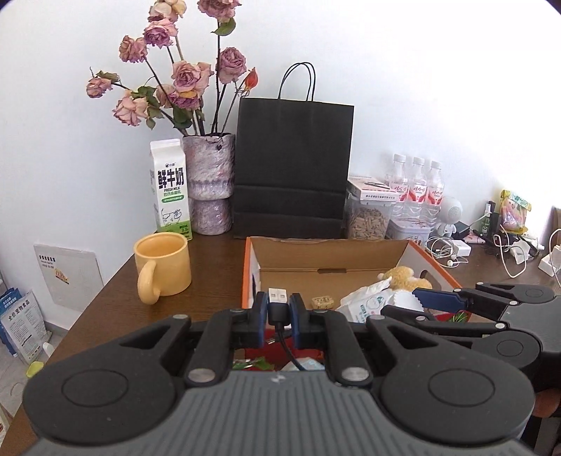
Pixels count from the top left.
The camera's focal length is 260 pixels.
What's the depth to the spot at [197, 264] (metres)?
Estimated at 0.500 metres.
how far away is the spot at [342, 108] from the camera in this shot
In metres, please.
Maybe 0.501 metres.
What is the distance between the camera and the spot at [100, 138] (metres)?
About 0.631 metres.
From where this photo was taken, how far away is the spot at [179, 59] (metres)?
About 0.542 metres.
